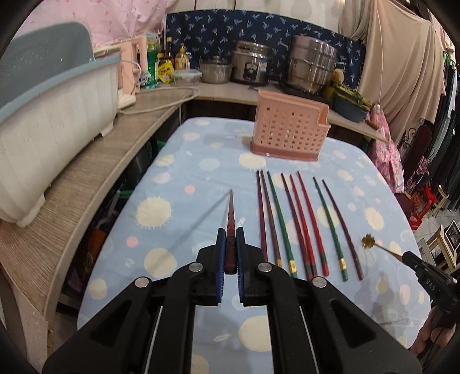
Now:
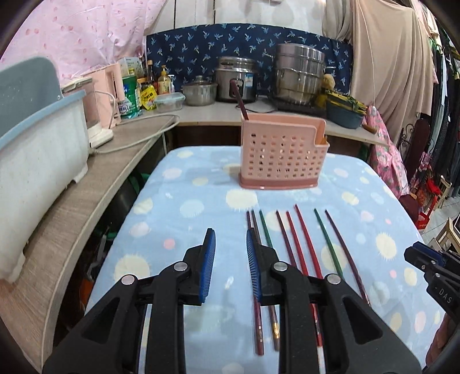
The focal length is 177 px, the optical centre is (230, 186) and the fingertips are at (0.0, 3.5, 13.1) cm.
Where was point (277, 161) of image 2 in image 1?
[285, 133]
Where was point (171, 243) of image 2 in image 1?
[191, 189]
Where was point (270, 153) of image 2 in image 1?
[280, 126]
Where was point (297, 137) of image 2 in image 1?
[303, 115]
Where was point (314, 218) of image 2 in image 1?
[313, 184]
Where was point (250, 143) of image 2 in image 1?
[264, 114]
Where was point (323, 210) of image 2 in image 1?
[320, 179]
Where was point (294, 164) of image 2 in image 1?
[299, 138]
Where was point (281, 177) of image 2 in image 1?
[287, 148]
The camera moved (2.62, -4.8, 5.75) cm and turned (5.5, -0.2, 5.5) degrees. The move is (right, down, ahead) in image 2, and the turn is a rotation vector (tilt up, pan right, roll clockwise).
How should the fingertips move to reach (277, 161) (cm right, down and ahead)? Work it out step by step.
Match in image 1: (285, 133)
Lens distortion: too large to triangulate
Depth: about 33.3 cm
Right of the camera: about 9.2 cm
Down from the camera: about -4.9 cm
From the fingertips = (right, down, depth) - fingertips = (9.2, -4.9, 33.3) - (0.0, 3.5, 13.1) = (9.2, -8.4, 20.2) cm
Between the fingers? no
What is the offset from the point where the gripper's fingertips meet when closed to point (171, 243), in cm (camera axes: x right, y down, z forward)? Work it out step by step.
Match in image 1: (191, 189)
Lens distortion: too large to triangulate
Depth: about 26.1 cm
Right of the camera: about -9.5 cm
Down from the camera: about 9.1 cm
From the fingertips = (right, down, depth) - fingertips = (-9.5, 9.1, 26.1) - (0.0, 3.5, 13.1) = (-9.5, 5.6, 13.0) cm
Between the fingers? no
